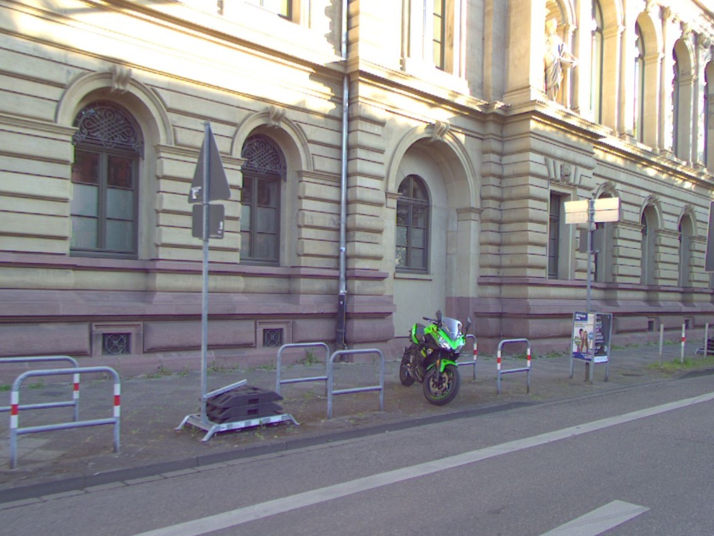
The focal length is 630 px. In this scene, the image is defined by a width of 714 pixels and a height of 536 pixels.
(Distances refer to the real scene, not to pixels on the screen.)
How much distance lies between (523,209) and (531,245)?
862 mm

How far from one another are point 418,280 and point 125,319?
7419mm

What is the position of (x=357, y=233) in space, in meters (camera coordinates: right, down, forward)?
(0.00, -0.66, 12.67)

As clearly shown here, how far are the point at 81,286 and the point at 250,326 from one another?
290 cm

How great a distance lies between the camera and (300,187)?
12143 millimetres

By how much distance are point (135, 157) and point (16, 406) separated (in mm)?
4845

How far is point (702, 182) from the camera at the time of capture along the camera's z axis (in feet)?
78.1

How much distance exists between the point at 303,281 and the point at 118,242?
11.5 ft

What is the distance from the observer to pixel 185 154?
1039 centimetres

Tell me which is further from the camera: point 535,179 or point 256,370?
point 535,179

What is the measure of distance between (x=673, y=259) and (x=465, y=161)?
422 inches

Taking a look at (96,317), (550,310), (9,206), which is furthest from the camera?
(550,310)

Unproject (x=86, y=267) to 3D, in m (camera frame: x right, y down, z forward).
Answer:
(-4.22, -0.01, 9.51)

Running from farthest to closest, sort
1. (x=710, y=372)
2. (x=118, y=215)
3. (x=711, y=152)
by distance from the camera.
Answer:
(x=711, y=152), (x=710, y=372), (x=118, y=215)

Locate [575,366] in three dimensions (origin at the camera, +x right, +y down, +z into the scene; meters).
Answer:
(4.44, 1.93, 12.97)

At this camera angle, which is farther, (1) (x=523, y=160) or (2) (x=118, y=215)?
(1) (x=523, y=160)

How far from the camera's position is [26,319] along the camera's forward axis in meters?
8.54

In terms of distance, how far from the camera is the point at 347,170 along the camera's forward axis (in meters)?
12.7

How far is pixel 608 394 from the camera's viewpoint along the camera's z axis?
34.0 ft

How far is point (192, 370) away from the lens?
992 cm

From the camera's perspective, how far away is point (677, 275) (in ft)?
72.9

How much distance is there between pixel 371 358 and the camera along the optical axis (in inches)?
490

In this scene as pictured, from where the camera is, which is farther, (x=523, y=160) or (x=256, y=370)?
(x=523, y=160)
